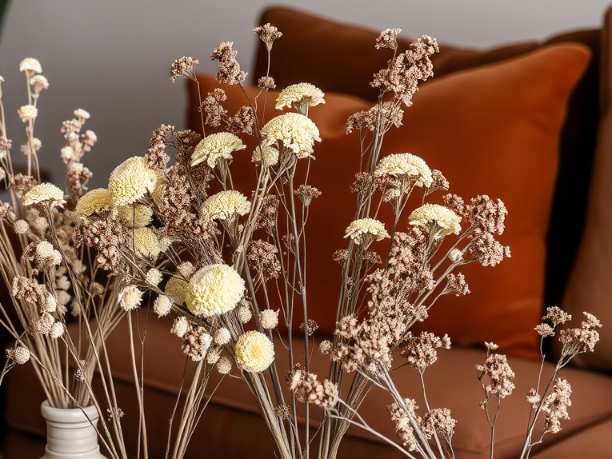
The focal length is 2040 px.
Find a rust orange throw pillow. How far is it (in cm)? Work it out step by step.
Position in the image: (474, 161)
Endpoints: (242, 190), (556, 169)
Size in pixels = sqrt((556 - 242)^2 + (190 - 169)^2) = 315 px
Physical size ≈ 36.0 cm
Depth = focal length * physical size / size in pixels = 2040 * 36.0 / 315 = 233.1 cm
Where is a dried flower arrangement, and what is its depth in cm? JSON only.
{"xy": [265, 245], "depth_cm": 141.5}
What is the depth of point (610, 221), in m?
2.296
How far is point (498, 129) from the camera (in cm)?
231.5
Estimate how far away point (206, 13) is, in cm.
318.4
